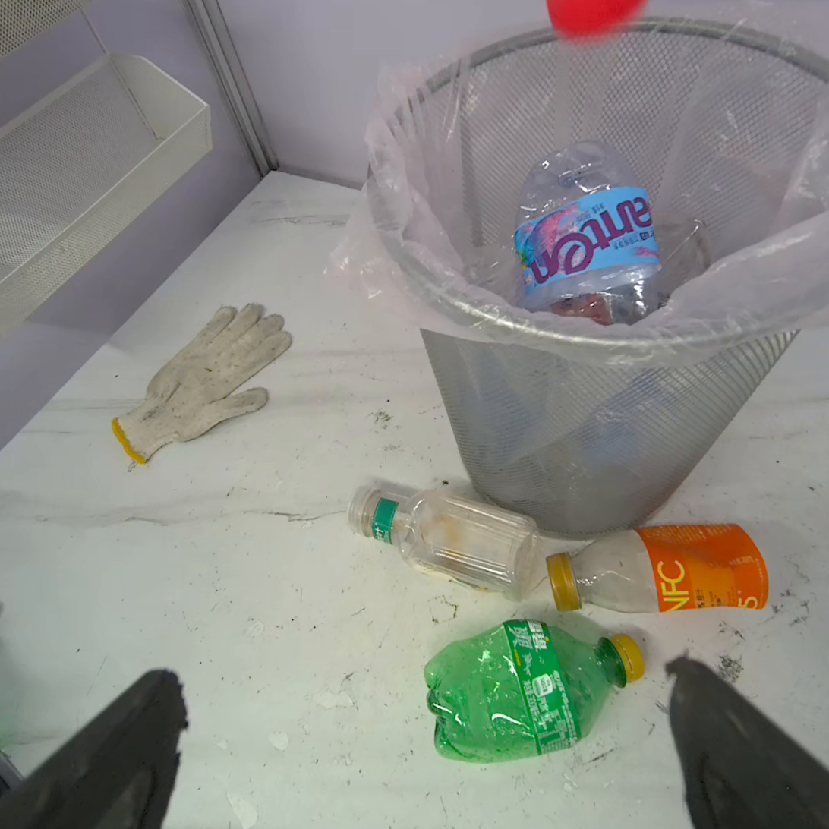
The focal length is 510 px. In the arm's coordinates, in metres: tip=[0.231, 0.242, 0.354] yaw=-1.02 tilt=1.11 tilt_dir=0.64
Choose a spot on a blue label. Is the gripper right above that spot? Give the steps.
Blue label: at (588, 241)
Going straight down, the gripper lands at: (505, 772)
Error right in the picture ≈ 0.091 m
Error up in the picture ≈ 0.249 m
Picture right, in the arm's axes = (cos(yaw), sin(yaw)) = (cos(-1.02), sin(-1.02)) = (0.523, -0.852)
Picture up, in the arm's axes = (-sin(yaw), cos(yaw)) = (0.852, 0.523)
Move = error right · picture right + error up · picture up = 0.091 · (0.523, -0.852) + 0.249 · (0.852, 0.523) = (0.260, 0.053) m
Goal = tip + move = (0.231, 0.242) + (0.260, 0.053) = (0.491, 0.295) m
Length of the move = √(0.260² + 0.053²) = 0.265 m
Lined up (within 0.02 m)? 0.265 ≥ 0.02, so no
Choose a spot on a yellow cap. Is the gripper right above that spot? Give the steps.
Yellow cap: at (629, 658)
Going straight down, the gripper lands at: (505, 772)
Error right in the picture ≈ 0.095 m
Error up in the picture ≈ 0.060 m
Picture right, in the arm's axes = (cos(yaw), sin(yaw)) = (cos(-1.02), sin(-1.02)) = (0.523, -0.852)
Picture up, in the arm's axes = (-sin(yaw), cos(yaw)) = (0.852, 0.523)
Move = error right · picture right + error up · picture up = 0.095 · (0.523, -0.852) + 0.060 · (0.852, 0.523) = (0.101, -0.050) m
Goal = tip + move = (0.231, 0.242) + (0.101, -0.050) = (0.332, 0.192) m
Length of the move = √(0.101² + (-0.050)²) = 0.113 m
Lined up (within 0.02 m)? 0.113 ≥ 0.02, so no
